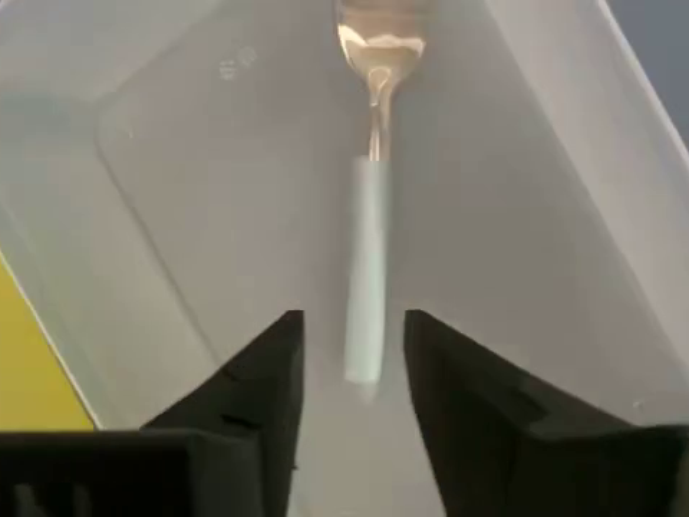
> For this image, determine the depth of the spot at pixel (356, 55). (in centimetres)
16.6
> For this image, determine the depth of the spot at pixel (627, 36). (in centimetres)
16.5
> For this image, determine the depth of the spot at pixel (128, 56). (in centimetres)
19.2
